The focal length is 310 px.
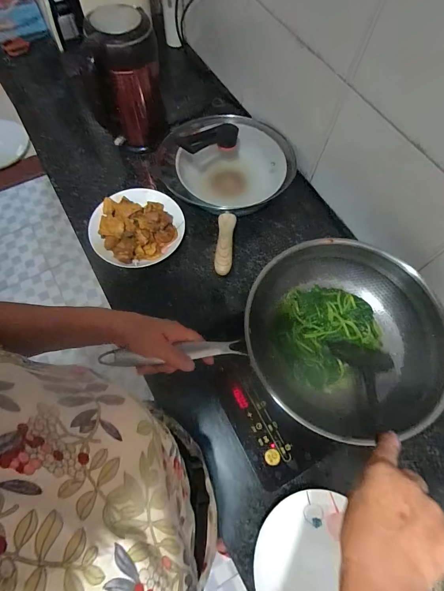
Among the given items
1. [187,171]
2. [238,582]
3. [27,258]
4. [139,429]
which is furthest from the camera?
[27,258]

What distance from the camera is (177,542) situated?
0.27 meters

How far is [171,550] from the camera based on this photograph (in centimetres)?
25.8

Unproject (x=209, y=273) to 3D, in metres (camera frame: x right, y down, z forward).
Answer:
(-0.027, -0.050, 0.697)

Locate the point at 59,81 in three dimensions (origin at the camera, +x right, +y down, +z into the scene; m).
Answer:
(-0.628, -0.825, 1.200)

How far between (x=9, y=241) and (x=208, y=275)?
159.2 centimetres

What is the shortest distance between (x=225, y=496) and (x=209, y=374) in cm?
19.8

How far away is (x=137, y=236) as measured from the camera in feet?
2.22

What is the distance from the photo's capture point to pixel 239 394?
54.0 cm

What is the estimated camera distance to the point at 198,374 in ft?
1.86

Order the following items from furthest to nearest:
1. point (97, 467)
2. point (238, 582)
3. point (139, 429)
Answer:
1. point (238, 582)
2. point (139, 429)
3. point (97, 467)

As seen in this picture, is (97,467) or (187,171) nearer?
(97,467)

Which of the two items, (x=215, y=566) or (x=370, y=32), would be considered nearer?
(x=370, y=32)

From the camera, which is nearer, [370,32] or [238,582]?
[370,32]

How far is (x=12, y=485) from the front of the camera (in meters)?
0.21

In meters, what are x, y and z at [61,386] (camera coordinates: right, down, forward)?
(-0.145, 0.082, 0.280)

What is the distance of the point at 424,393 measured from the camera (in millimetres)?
510

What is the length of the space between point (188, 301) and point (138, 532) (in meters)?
0.46

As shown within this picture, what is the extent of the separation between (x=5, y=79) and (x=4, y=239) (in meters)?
0.81

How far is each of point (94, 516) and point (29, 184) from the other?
217.8 cm

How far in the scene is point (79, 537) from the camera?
217 mm

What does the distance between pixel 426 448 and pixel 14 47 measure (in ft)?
5.57

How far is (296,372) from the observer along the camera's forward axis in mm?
532
